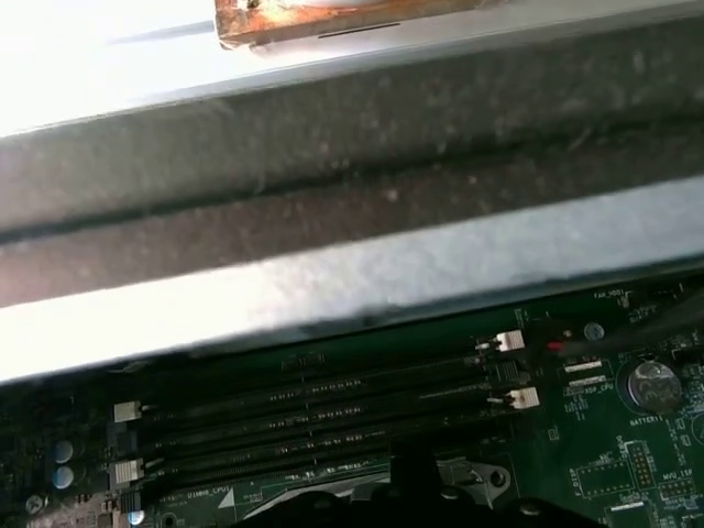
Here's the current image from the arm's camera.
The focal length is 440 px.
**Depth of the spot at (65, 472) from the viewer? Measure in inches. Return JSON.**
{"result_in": 6.3}

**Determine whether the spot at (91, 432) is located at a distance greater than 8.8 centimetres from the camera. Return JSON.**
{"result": true}

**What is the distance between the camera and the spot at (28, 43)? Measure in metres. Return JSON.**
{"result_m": 0.237}

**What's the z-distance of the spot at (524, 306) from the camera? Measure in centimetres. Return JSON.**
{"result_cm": 17.8}

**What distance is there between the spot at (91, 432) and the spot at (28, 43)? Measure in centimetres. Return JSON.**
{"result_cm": 21.3}

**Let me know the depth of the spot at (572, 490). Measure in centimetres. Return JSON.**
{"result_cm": 16.4}

